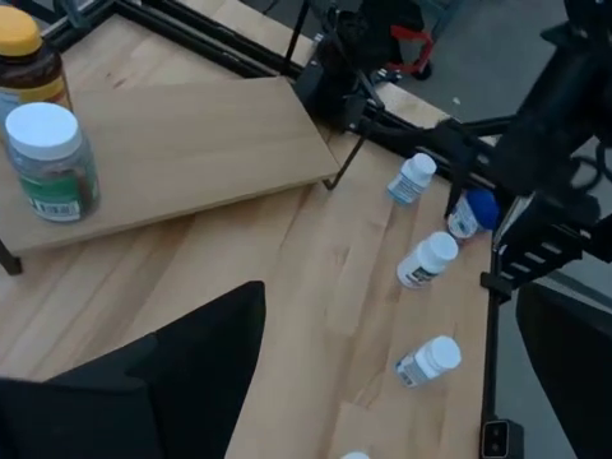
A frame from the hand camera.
1. Which way does the yellow cap located at [5, 31] slide in the picture if it's pulled toward the white-capped bottle located at [436, 357], left or right?
Right
2. Suppose each object is pasted where the other one was. Is the white-capped bottle located at [436, 357] now to the left or right of the yellow cap located at [5, 31]?
Left
3. If y grows downward from the top of the photo, does the white-capped bottle located at [436, 357] have a bigger y than the yellow cap located at [5, 31]?
Yes
